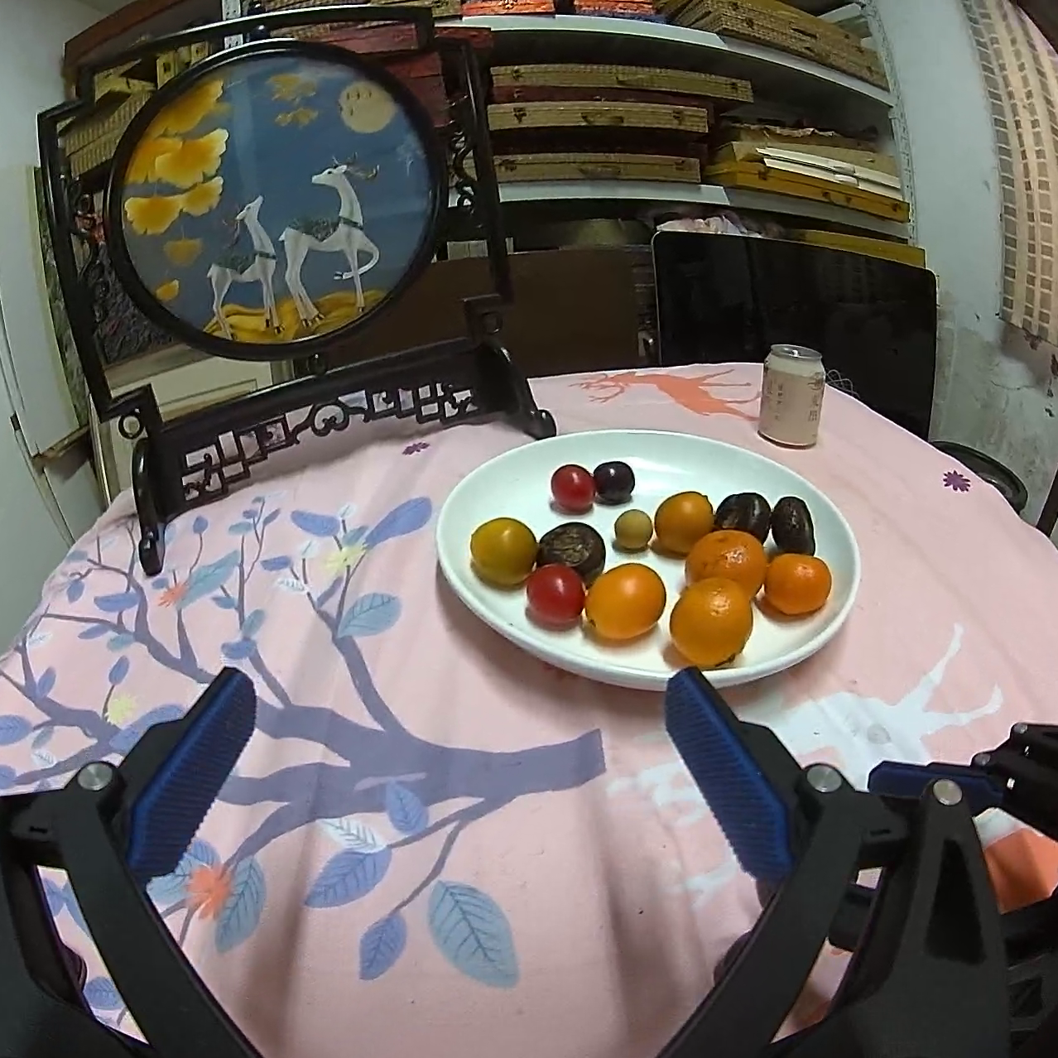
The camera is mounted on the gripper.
Prompt: In this wrist-camera image, is the red tomato at (556, 595) closer to the camera than the white plate at (666, 464) or farther from it?
Response: Closer

Prompt: With fingers that open to 1 cm, is the red tomato at (556, 595) too wide for the gripper to close around it? Write 1 for yes and 0 for no.
Response: 1

